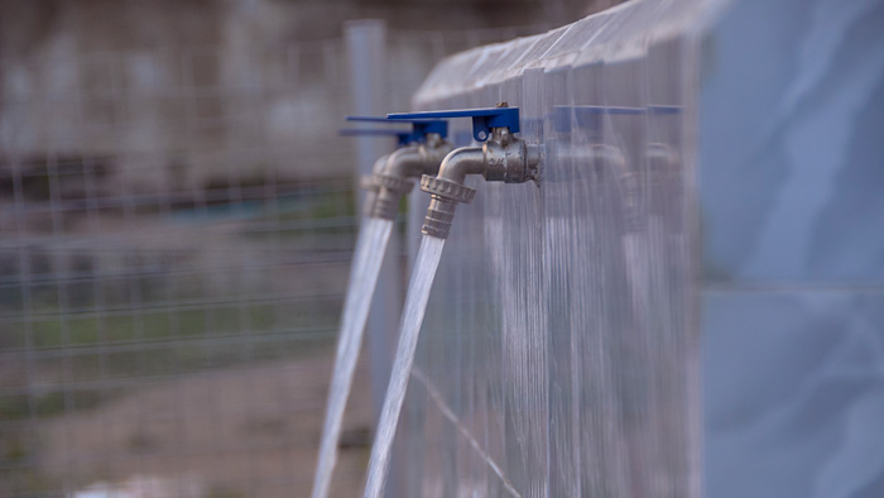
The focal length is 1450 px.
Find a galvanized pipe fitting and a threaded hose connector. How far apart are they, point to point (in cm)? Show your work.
Galvanized pipe fitting: at (476, 162), depth ~ 106.7 cm
Threaded hose connector: at (442, 204), depth ~ 109.8 cm
Offset across the image ~ 3.9 cm
Depth offset = 109.8 - 106.7 = 3.1 cm
Total distance = sqrt(offset across the image**2 + depth offset**2) = sqrt(3.9**2 + 3.1**2) = 5.0 cm
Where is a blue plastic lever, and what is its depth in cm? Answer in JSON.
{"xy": [476, 115], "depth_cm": 107.0}
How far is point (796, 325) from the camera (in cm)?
79.8
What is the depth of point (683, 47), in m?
0.79
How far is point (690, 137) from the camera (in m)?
0.79
